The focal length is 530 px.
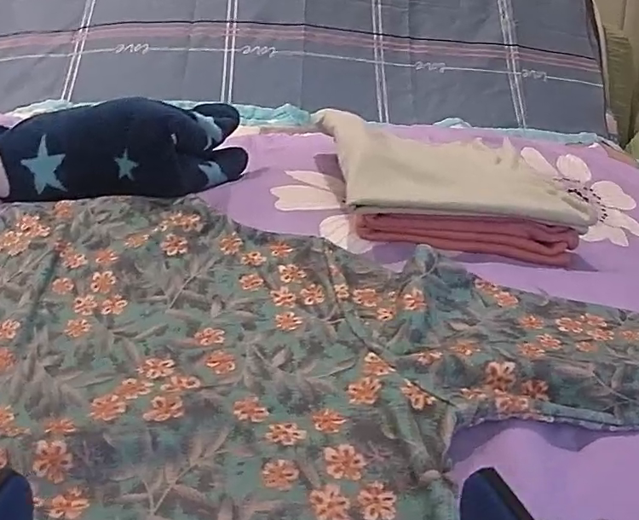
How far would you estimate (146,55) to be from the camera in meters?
0.955

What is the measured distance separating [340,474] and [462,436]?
67 mm

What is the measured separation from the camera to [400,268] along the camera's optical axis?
0.389 m

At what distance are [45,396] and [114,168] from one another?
0.245m

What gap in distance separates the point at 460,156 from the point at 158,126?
0.292 m

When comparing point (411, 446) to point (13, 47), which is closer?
point (411, 446)

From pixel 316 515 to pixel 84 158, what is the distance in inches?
14.74

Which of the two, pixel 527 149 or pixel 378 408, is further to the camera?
pixel 527 149

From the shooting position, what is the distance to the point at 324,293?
349 millimetres

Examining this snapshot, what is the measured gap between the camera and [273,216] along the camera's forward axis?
440mm

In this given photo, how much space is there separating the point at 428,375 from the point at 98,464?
0.176 m

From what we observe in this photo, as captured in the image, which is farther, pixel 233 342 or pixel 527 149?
pixel 527 149

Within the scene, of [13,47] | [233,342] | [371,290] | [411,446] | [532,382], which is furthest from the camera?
[13,47]

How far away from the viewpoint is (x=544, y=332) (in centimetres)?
32.1

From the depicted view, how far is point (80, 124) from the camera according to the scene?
43.8cm

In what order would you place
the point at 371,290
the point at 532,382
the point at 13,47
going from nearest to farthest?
1. the point at 532,382
2. the point at 371,290
3. the point at 13,47

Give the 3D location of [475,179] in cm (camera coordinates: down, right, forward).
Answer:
(-7.4, 14.1, 45.5)

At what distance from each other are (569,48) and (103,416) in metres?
1.278

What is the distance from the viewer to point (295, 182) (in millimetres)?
532

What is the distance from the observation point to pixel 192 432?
0.241 m

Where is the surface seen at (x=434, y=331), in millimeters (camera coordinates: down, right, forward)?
(43, 72, 320)

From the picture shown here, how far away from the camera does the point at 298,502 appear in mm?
211

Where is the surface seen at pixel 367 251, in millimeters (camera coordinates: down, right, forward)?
(-7, 37, 405)
